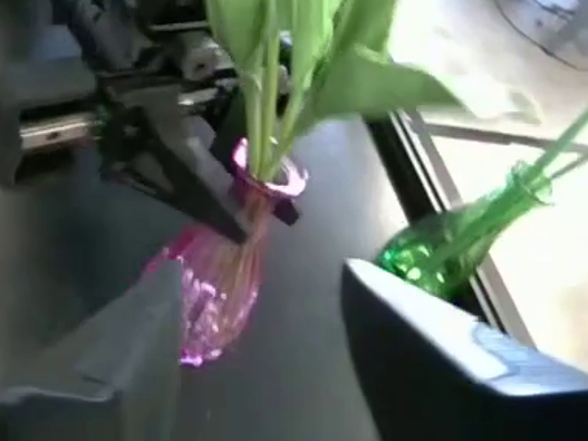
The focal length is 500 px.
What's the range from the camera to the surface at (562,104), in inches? That's 104.3 inches.
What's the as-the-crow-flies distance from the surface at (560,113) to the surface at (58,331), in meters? Roughly 2.778 meters.
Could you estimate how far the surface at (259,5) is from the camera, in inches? I'd estimate 6.5 inches.
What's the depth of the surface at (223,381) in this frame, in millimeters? Somewhere near 306 millimeters.
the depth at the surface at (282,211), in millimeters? The surface at (282,211) sits about 239 millimeters away.
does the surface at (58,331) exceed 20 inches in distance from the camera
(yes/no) No
